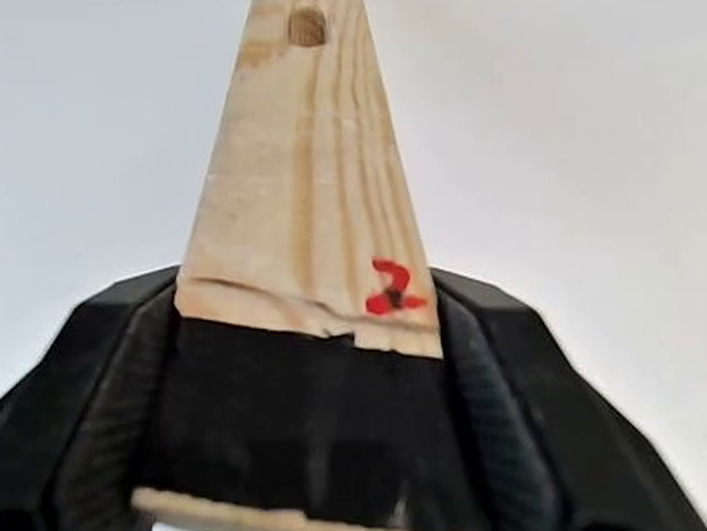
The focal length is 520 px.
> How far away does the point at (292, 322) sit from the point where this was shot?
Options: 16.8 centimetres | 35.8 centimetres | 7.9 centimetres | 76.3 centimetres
7.9 centimetres
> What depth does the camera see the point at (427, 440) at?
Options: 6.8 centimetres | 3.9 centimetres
6.8 centimetres
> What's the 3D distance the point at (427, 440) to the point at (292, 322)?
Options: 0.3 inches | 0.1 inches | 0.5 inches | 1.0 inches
1.0 inches
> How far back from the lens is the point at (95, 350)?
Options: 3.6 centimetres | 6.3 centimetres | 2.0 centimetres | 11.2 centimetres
6.3 centimetres
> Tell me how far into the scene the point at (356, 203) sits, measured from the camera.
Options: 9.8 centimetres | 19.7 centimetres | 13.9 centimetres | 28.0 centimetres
9.8 centimetres
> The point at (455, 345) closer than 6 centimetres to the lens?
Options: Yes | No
No
